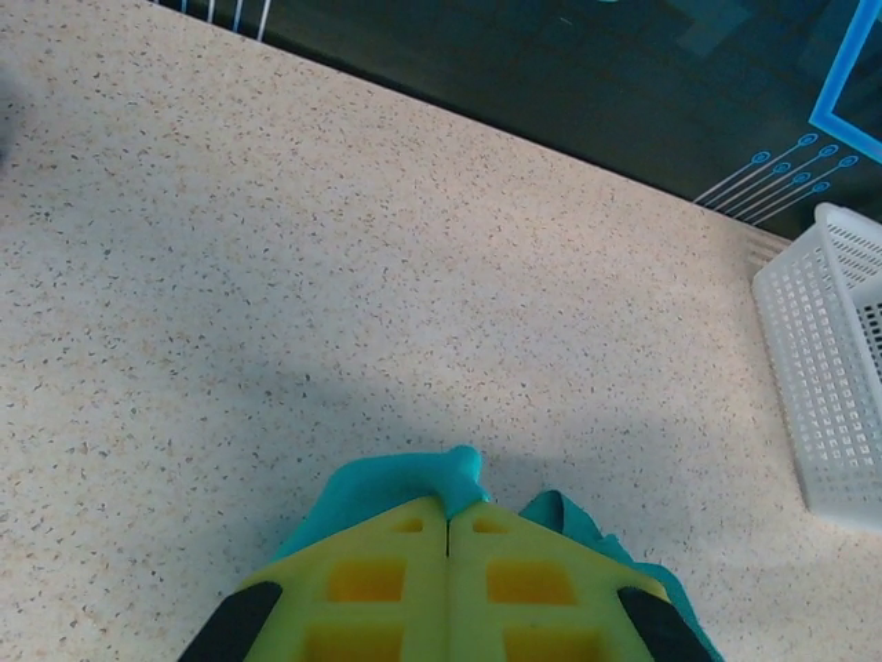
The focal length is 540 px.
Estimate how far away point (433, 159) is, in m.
0.46
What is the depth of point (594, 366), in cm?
46.5
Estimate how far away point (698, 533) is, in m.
0.46
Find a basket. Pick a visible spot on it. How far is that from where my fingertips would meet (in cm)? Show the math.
Where the fingertips would meet: pixel (448, 527), depth ≈ 9.3 cm
Basket: pixel (819, 290), depth ≈ 53.2 cm
Forward = object depth − fingertip depth = 53.2 − 9.3 = 43.9 cm
Right of the fingertips ≈ 37.8 cm
Down from the fingertips ≈ -7.4 cm
Straight-line distance = √(forward² + right² + down²) = √(43.9² + 37.8² + (-7.4)²) = 58.4 cm
